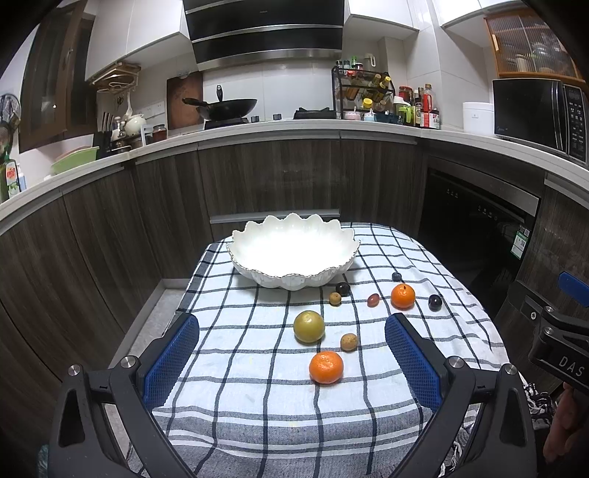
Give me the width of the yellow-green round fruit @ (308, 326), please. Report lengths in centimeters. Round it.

I'd put it at 5 cm.

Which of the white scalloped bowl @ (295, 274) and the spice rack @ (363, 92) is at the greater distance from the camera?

the spice rack

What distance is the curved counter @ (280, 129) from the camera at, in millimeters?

781 mm, roughly.

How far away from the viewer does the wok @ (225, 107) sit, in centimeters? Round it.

Looks like 90 cm.

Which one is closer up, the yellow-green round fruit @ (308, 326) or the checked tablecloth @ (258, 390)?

The checked tablecloth is closest.

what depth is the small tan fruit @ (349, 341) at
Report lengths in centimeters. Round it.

Roughly 29 cm.

